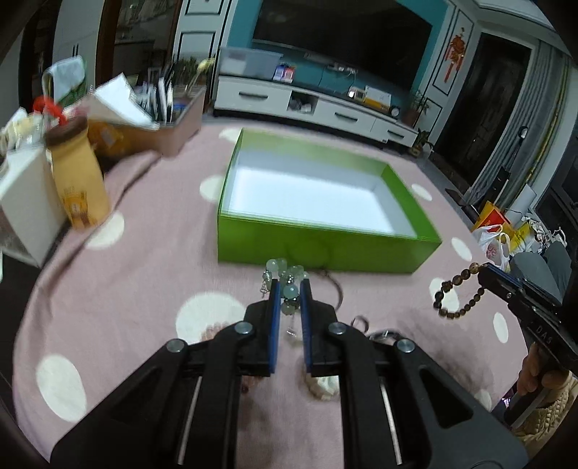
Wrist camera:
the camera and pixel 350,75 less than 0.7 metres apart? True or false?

false

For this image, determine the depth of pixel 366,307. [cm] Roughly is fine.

24 centimetres.

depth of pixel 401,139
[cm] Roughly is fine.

The camera is 199 centimetres from pixel 401,139.

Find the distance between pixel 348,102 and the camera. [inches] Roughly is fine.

That's 66 inches.

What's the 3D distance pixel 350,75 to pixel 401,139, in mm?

approx 846 millimetres

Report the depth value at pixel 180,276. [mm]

Around 208 millimetres.

